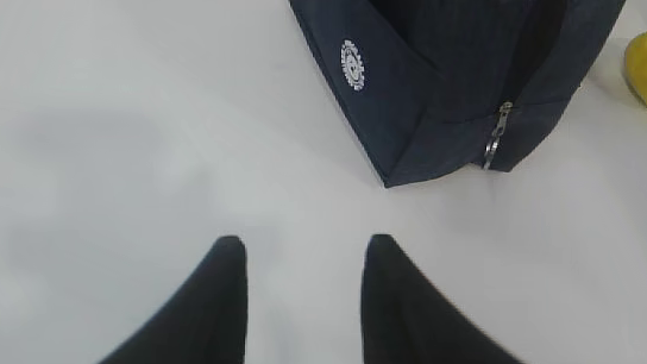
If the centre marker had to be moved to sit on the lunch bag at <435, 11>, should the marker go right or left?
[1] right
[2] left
1
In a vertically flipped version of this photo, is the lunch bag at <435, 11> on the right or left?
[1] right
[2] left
1
